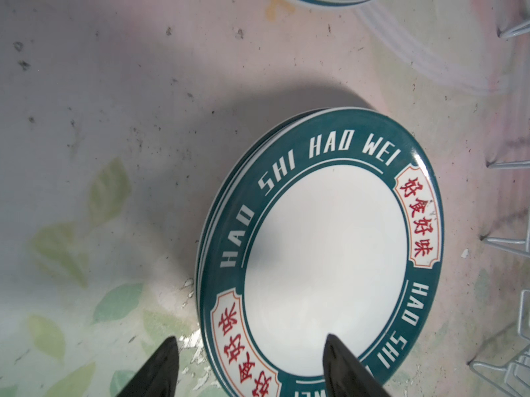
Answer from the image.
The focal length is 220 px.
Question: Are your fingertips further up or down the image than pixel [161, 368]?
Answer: up

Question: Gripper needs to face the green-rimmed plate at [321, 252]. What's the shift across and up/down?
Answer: right by 4.9 cm; up by 0.2 cm

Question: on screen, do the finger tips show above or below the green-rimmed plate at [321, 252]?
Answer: below

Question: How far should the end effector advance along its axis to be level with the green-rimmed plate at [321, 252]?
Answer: 5.9 cm

